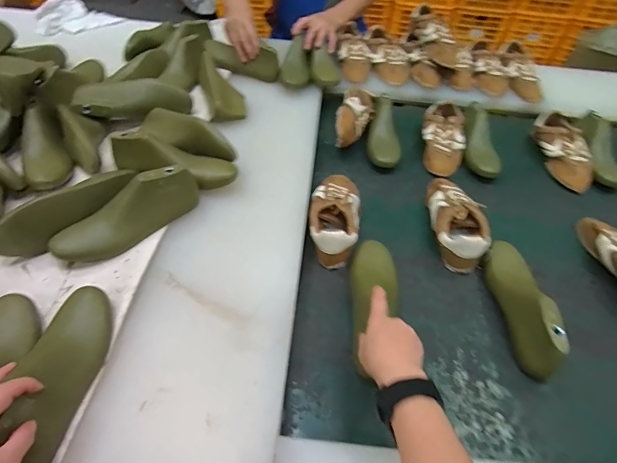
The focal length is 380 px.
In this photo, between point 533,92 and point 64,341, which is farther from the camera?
point 533,92

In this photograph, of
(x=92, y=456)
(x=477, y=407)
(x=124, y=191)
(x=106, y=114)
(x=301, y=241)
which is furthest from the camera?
(x=106, y=114)

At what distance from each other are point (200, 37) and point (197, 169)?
570mm

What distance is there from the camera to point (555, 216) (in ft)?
2.526

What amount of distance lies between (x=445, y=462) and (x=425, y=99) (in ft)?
2.786

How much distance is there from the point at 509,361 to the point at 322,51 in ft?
2.729

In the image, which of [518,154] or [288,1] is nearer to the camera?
[518,154]

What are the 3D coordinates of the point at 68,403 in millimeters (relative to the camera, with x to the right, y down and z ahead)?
(-271, 194, 432)

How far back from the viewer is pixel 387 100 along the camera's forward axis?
905 millimetres

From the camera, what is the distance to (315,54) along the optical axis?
0.991 metres

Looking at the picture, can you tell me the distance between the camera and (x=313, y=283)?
63.7cm

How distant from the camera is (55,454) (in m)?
0.410

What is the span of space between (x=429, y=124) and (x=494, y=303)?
45.5 centimetres

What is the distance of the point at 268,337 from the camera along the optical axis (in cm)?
53.2

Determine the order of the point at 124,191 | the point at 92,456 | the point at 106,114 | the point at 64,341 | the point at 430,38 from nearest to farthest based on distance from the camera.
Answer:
the point at 92,456
the point at 64,341
the point at 124,191
the point at 106,114
the point at 430,38

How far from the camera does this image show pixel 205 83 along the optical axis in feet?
2.827

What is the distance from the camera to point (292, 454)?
432 millimetres

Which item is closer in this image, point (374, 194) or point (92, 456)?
point (92, 456)

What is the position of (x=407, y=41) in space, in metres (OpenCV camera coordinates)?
(0.285, -0.546, 1.096)

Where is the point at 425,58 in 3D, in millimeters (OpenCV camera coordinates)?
(311, -461, 1016)

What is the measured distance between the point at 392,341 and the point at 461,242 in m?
0.284

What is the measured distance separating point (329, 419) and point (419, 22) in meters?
1.016

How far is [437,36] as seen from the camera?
1003 millimetres
